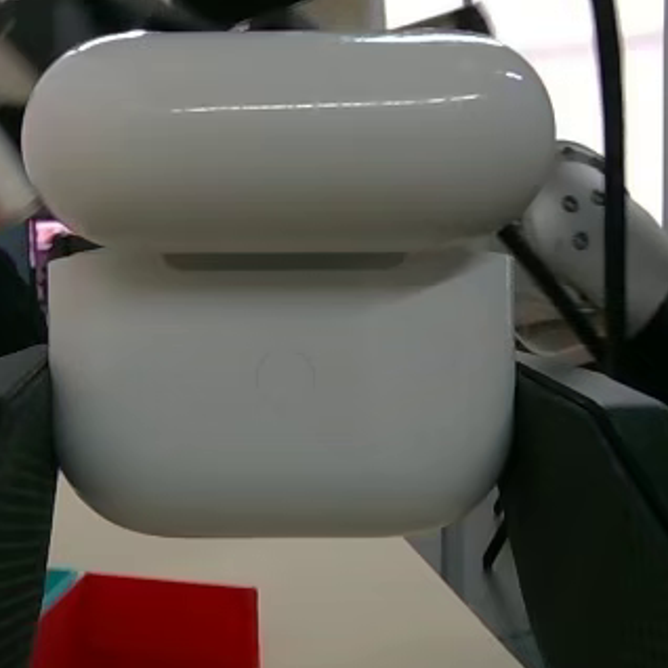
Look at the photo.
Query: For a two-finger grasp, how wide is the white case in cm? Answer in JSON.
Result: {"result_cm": 5.1}
